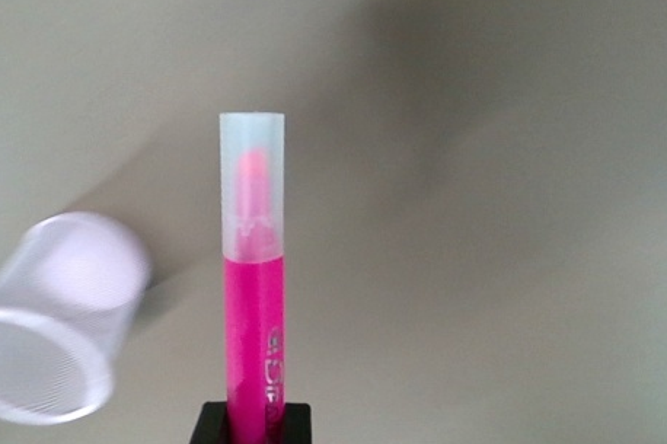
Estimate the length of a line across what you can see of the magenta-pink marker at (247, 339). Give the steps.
Actual span ≈ 1.5 cm
Edge pixels: (225, 340), (285, 339)
Span in pixels = sqrt((285 - 225)^2 + (340 - 339)^2) = 60 px
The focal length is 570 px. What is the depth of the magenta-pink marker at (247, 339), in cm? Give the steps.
Depth = focal length * actual span / span in pixels = 570 * 1.5 / 60 = 14.2 cm
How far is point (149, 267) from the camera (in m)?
0.379
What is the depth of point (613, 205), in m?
0.329
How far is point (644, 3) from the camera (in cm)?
26.5
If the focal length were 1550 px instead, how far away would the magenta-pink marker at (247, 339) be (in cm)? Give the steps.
Depth = focal length * actual span / span in pixels = 1550 * 1.5 / 60 = 38.8 cm
